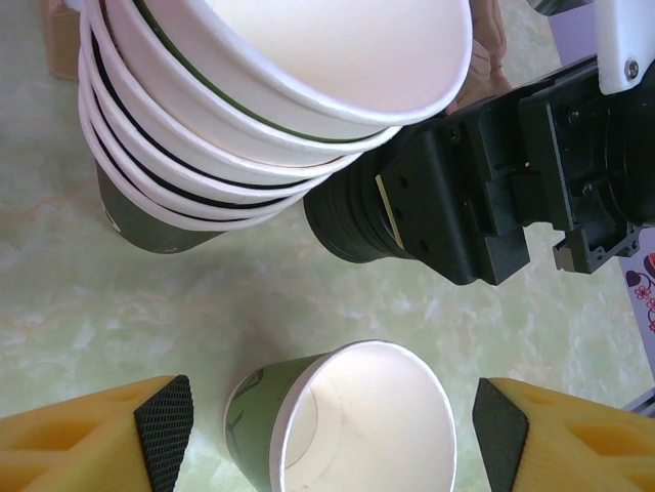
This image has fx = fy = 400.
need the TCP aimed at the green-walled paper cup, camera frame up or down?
down
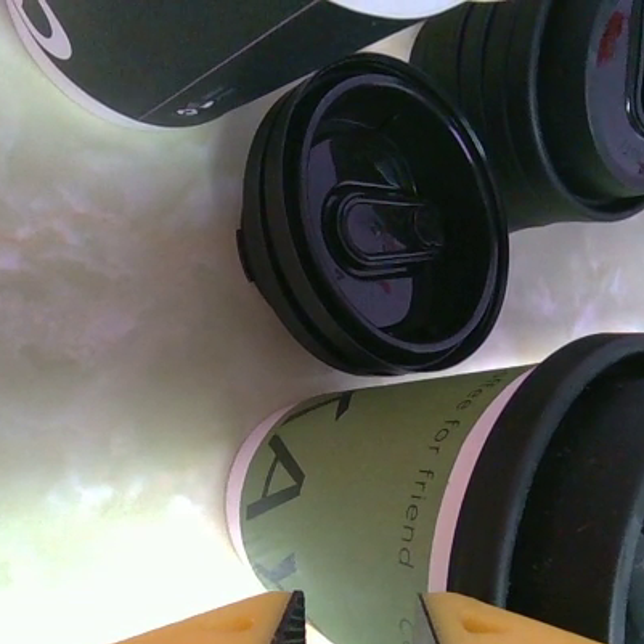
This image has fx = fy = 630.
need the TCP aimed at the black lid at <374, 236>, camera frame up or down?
up
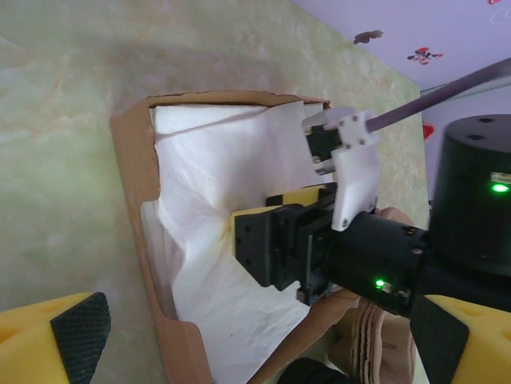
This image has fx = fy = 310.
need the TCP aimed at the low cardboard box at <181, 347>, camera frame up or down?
down
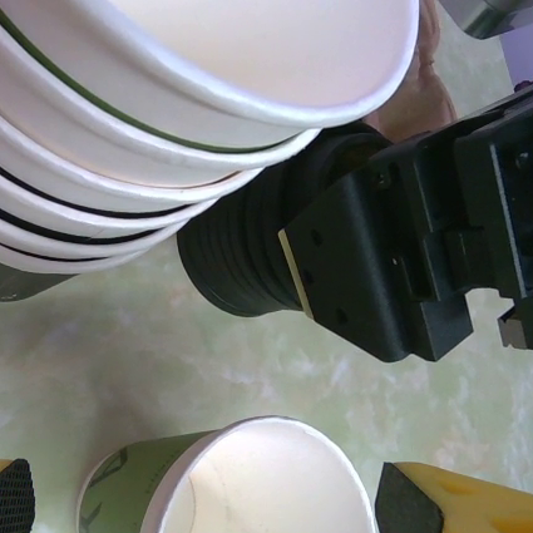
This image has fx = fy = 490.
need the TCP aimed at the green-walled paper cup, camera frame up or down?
down
